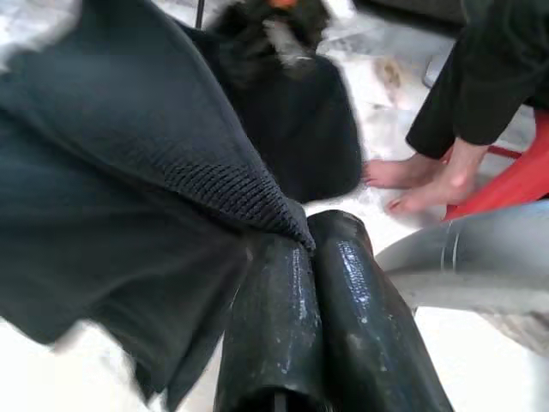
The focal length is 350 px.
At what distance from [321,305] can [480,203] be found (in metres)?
0.814

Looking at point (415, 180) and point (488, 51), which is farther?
point (415, 180)

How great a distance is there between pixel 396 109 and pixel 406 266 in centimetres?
94.5

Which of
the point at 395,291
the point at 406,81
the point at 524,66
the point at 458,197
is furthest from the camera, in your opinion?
the point at 406,81

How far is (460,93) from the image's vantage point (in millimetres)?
683

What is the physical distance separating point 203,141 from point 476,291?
0.314m

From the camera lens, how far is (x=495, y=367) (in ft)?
2.653

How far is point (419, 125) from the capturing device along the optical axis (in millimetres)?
861

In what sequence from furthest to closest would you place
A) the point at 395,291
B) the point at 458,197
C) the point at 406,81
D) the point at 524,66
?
the point at 406,81 > the point at 458,197 > the point at 524,66 > the point at 395,291

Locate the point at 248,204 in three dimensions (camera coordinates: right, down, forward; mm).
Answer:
(-6, 0, 80)

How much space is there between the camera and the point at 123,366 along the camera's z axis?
27.90 inches

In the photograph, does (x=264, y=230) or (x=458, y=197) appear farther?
(x=458, y=197)

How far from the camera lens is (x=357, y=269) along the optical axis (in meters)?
0.064

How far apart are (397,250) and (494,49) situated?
0.440 meters

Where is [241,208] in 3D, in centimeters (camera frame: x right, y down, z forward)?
(-0.8, 0.1, 8.1)

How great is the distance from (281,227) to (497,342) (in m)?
1.006

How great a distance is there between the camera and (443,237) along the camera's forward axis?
0.336 metres

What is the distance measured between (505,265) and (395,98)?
1.039m

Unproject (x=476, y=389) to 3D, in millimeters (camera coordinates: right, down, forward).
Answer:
(459, 422, 785)

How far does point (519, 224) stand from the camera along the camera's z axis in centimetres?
28.6

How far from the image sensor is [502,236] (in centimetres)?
29.1

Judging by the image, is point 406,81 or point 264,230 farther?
point 406,81

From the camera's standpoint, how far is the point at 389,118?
3.790 ft
